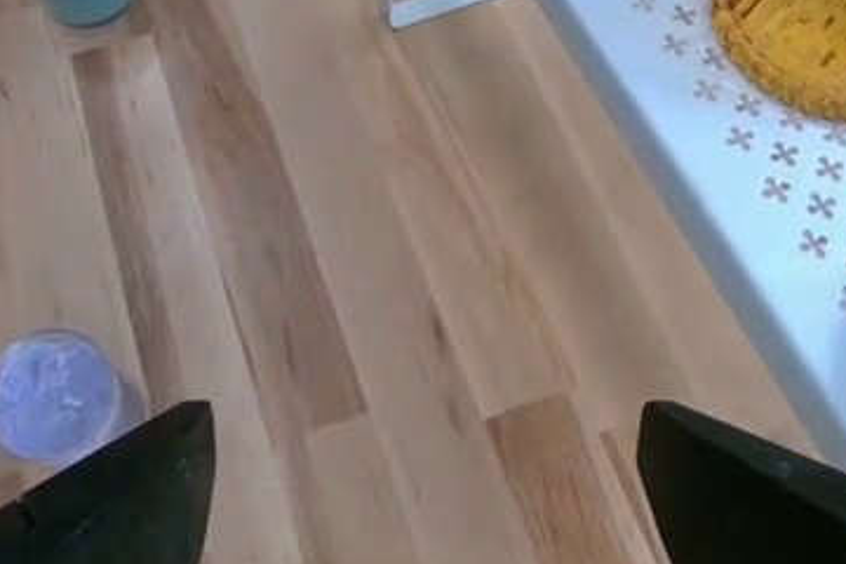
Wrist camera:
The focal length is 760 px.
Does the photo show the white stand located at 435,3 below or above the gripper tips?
above
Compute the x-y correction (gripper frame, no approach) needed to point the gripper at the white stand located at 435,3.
0.023 m to the right, 0.062 m up
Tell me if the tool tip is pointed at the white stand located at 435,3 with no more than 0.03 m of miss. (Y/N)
N
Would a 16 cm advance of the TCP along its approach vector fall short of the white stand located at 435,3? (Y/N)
Y
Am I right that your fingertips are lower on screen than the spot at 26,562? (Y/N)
N
